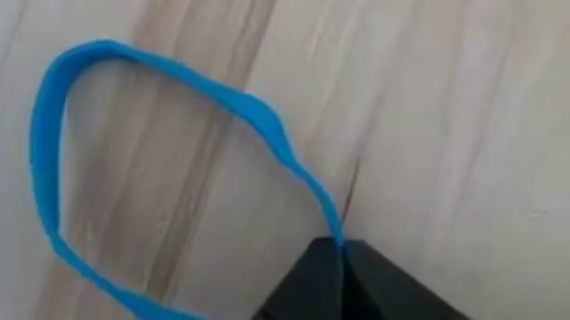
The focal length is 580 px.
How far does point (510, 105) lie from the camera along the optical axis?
0.10 metres

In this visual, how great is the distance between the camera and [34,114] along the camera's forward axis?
100 millimetres

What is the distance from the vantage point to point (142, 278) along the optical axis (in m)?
0.10

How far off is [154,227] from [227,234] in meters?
0.01

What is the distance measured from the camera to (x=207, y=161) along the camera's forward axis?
0.10 m

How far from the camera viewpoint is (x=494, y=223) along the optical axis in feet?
0.34

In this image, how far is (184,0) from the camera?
0.10 metres

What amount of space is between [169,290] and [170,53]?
0.04 metres

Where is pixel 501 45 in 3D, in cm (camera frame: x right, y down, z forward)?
(3.9, -2.1, 10.4)

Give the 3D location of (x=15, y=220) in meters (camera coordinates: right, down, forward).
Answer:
(-0.048, 0.011, 0.102)

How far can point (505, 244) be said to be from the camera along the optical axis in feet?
0.34

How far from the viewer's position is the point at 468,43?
104 mm

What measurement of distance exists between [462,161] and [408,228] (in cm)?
1.6

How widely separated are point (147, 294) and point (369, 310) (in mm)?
42
